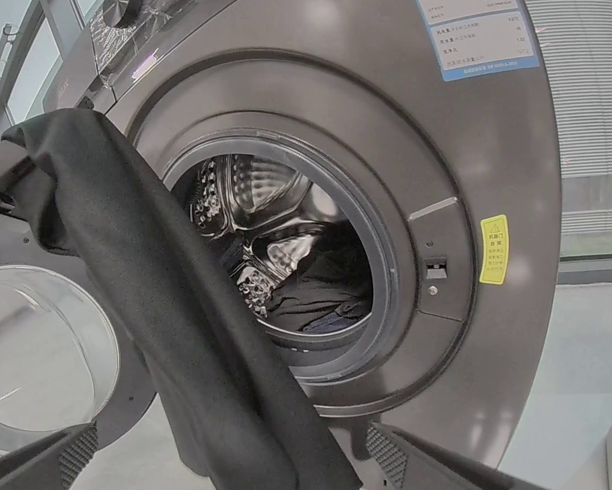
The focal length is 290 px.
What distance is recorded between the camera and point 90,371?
0.32 meters

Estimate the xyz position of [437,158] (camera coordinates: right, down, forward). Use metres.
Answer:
(0.093, -0.061, 0.201)

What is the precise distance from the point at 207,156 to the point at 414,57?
198mm

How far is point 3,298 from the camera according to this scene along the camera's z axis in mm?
244

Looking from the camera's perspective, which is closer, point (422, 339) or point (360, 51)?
point (360, 51)

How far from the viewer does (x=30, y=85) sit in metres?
1.22

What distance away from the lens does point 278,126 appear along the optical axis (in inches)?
9.41

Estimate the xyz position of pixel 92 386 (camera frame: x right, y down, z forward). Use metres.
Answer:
(-0.316, 0.215, 0.325)

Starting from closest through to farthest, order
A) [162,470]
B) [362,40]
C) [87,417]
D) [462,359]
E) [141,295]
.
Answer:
[141,295] → [362,40] → [462,359] → [87,417] → [162,470]

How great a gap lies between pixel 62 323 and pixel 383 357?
41.5 cm

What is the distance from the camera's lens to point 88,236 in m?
0.12

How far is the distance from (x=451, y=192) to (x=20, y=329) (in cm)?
51.5

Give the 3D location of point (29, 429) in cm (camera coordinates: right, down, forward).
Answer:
(-42.2, 29.2, 26.0)

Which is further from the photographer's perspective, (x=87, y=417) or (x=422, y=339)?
(x=87, y=417)

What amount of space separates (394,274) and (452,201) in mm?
77

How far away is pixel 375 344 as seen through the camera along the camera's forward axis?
0.953 ft

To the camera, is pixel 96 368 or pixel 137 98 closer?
pixel 137 98

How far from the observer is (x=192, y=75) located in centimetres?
23.3

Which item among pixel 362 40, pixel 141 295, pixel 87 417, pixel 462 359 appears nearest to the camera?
pixel 141 295

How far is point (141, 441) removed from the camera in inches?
23.84

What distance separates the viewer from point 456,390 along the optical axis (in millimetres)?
266

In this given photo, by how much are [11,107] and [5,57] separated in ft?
1.45

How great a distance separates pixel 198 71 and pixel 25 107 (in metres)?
2.27
